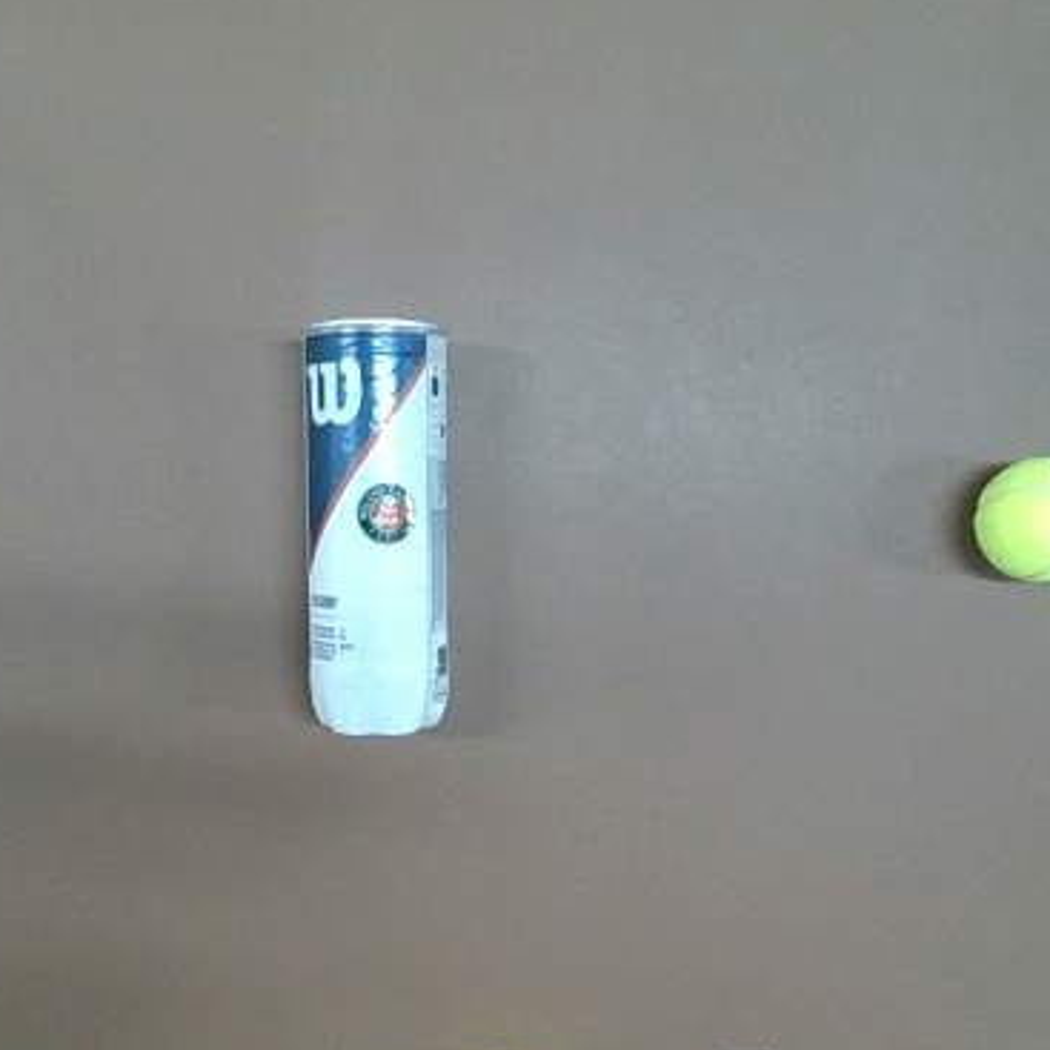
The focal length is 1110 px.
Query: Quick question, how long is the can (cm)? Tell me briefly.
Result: A ruler laid along the can would read about 20.8 centimeters.
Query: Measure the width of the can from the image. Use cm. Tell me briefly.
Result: A gripper closing on the can needs an opening of about 7.0 centimeters.
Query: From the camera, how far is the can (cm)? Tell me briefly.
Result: The z-distance from the camera to the can is 54.0 centimeters.
